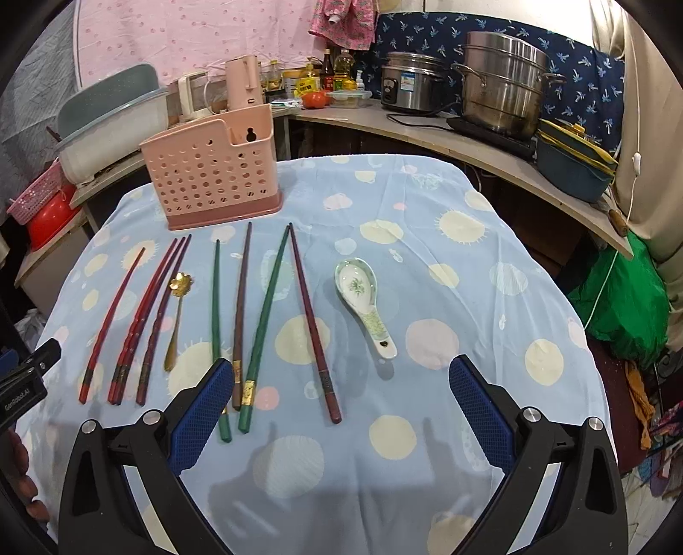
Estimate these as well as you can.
Input: Next: point (196, 284) or point (304, 145), which is closer to the camera?
Output: Looks like point (196, 284).
Input: Farther one, point (282, 290) or point (344, 177)?
Output: Point (344, 177) is further.
Input: What's the distance to point (237, 260) from the camera position? I need it in millimetres.
Output: The camera is 282 mm from point (237, 260).
Input: camera to point (273, 464) distance pls
I need it in millimetres.
Output: The camera is 142 mm from point (273, 464).
Input: Estimate how far from the lens point (441, 478) is. I need it in millimetres.
Output: Point (441, 478) sits about 130 mm away.
Input: what is distance between point (196, 284) and point (282, 290)
I need it in millimetres.
Output: Somewhere around 101 mm.
